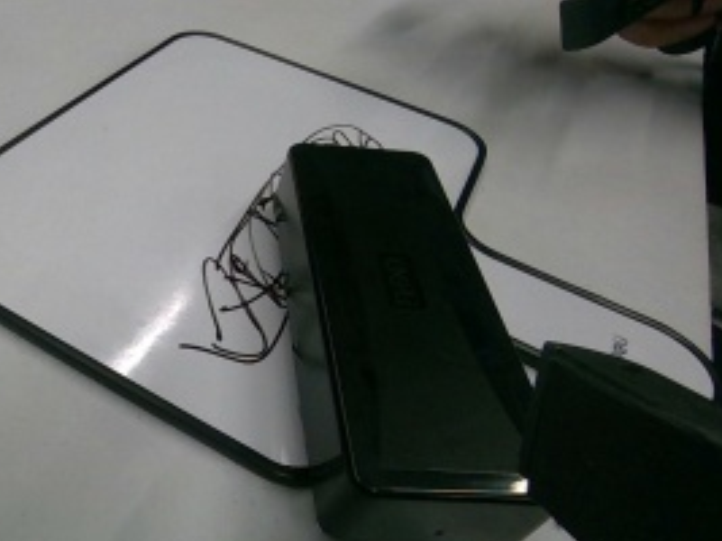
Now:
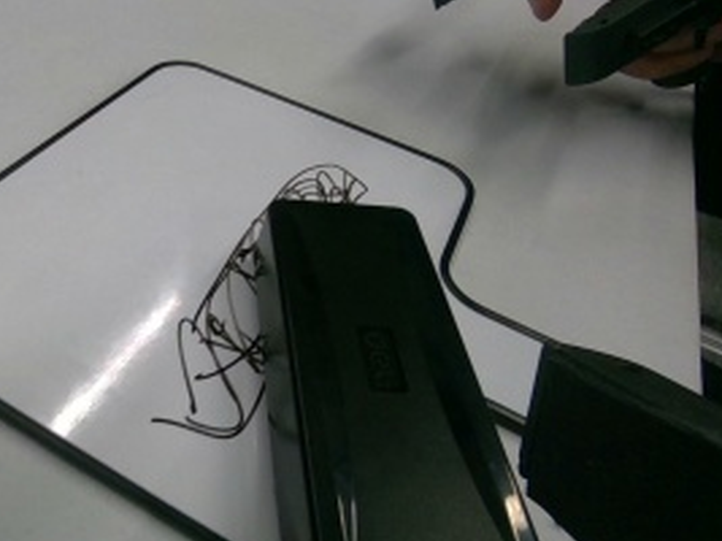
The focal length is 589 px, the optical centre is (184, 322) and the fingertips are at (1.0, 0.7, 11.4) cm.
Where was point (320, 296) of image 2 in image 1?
[341, 227]
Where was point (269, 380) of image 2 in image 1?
[291, 312]
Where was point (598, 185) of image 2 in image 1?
[608, 146]
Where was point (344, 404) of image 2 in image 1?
[366, 317]
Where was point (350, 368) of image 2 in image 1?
[371, 288]
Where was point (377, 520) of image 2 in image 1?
[398, 415]
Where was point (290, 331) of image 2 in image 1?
[313, 257]
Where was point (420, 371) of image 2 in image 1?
[438, 291]
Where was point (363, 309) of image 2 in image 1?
[383, 239]
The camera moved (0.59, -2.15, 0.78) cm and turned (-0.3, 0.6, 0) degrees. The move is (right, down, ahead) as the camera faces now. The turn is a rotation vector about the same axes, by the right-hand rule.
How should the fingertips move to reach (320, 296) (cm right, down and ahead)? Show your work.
Same point in image 1: (341, 227)
Lens distortion: small
Corrected for the turn = (341, 227) rotated by (0.3, -0.6, 0) degrees = (335, 224)
Shift in y = 224 - 296 = -72 px
Pixels from centre = 224 - 322 = -98 px
Depth = (focal length × move down - pixels from centre × move ahead) / shift = (589 × (-2.15) - (-98) × 0.78) / (-72) = (-1266.35 - (-76.44)) / (-72) = -1189.91 / (-72) = 16.5 cm
Right of the camera = (x - centre x) × depth / focal length = (320 - 184) × 16.5 / 589 = 3.8 cm
Down from the camera = (y - centre y) × depth / focal length = (296 - 322) × 16.5 / 589 = -0.7 cm
From the fingertips = (right, down, depth) - fingertips = (3.8, -0.7, 16.5) - (1.0, 0.7, 11.4) = (2.8, -1.4, 5.1) cm
Would the fingertips close on that exact spot? no
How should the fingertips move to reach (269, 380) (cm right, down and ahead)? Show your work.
Same point in image 1: (291, 312)
Lens distortion: small
Corrected for the turn = (291, 312) rotated by (0.3, -0.6, 0) degrees = (285, 309)
Shift in y = 309 - 380 = -71 px
Pixels from centre = 309 - 322 = -13 px
Depth = (focal length × move down - pixels from centre × move ahead) / shift = (589 × (-2.15) - (-13) × 0.78) / (-71) = (-1266.35 - (-10.14)) / (-71) = -1256.21 / (-71) = 17.7 cm
Right of the camera = (x - centre x) × depth / focal length = (269 - 184) × 17.7 / 589 = 2.6 cm
Down from the camera = (y - centre y) × depth / focal length = (380 - 322) × 17.7 / 589 = 1.7 cm
From the fingertips = (right, down, depth) - fingertips = (2.6, 1.7, 17.7) - (1.0, 0.7, 11.4) = (1.6, 1.0, 6.3) cm
Would the fingertips close on that exact spot? no
